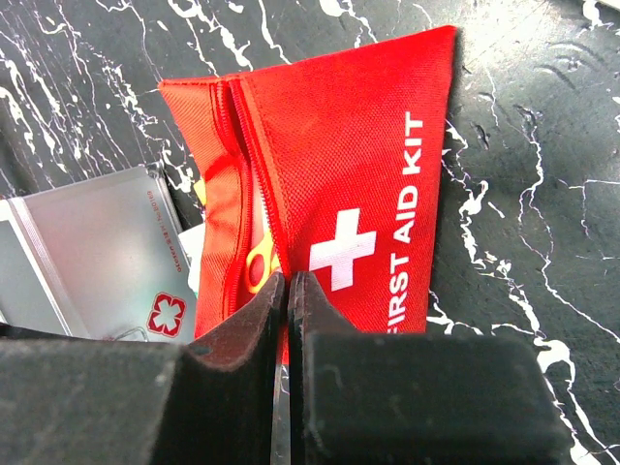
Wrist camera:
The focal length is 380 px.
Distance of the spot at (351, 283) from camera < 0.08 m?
No
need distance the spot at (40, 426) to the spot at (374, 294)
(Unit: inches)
6.1 in
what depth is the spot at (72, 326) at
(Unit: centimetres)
25.7 cm
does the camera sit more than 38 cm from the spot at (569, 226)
No
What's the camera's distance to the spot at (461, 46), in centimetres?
18.5 cm
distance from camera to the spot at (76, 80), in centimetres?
34.3 cm
